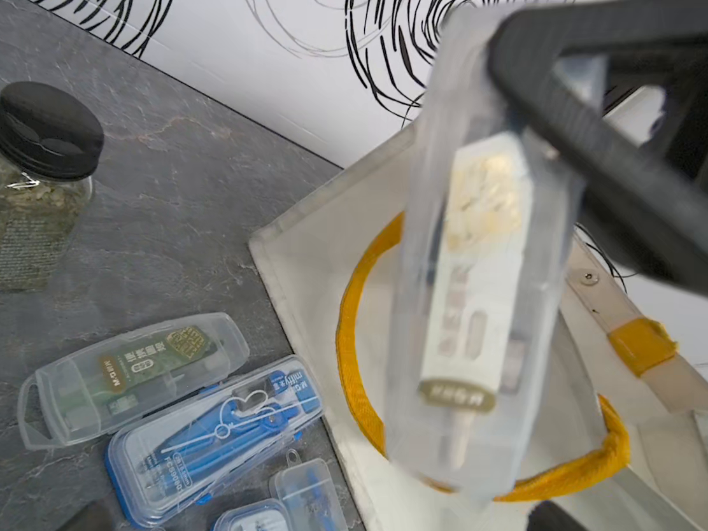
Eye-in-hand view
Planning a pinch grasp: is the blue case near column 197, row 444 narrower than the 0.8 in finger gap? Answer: No
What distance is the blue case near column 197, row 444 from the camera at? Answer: 24.7 cm
